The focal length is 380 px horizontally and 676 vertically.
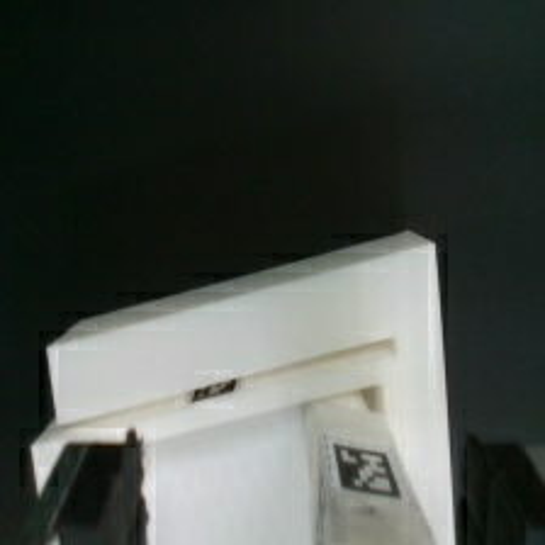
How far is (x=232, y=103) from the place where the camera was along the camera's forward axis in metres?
0.184

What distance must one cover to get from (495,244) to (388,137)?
0.060 m

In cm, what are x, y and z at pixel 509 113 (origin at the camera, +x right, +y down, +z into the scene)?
(11.1, -4.1, 18.3)

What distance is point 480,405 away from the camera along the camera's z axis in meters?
0.194

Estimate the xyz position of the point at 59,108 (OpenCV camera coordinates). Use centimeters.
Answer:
(-10.4, -4.3, 18.5)

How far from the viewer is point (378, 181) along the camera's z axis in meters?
0.186

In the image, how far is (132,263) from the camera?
0.191 metres

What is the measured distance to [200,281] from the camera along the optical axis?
0.628 ft

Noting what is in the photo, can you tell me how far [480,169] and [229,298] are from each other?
124 millimetres

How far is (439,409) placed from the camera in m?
0.166

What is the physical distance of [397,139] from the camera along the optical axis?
18.5cm

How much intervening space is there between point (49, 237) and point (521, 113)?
23.0 cm

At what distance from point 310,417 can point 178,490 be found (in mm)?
73

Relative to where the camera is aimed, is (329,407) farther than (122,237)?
No

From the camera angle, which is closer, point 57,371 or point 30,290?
point 57,371

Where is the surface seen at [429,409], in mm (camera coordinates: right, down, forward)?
(66, 34, 166)

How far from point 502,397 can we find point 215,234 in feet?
0.494

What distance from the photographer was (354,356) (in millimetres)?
166

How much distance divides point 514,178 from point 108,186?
0.196 metres

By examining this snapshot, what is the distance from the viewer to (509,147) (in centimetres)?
18.4

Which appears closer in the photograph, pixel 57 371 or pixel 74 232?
pixel 57 371
